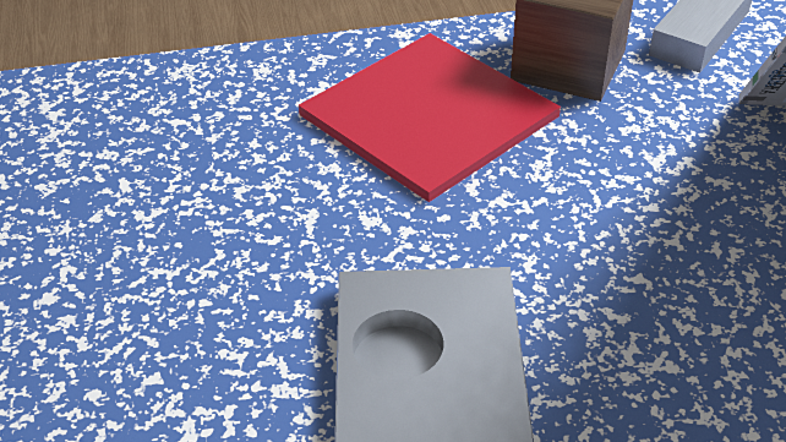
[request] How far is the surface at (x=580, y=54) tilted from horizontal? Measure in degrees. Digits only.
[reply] 90
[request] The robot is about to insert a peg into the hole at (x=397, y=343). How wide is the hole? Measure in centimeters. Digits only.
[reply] 3.4
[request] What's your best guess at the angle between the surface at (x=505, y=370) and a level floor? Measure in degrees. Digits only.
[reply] 0
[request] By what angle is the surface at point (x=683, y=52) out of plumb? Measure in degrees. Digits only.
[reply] 0
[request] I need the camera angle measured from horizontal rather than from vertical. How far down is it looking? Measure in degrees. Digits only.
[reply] 43
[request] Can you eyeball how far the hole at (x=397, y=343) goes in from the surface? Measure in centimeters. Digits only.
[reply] 0.9
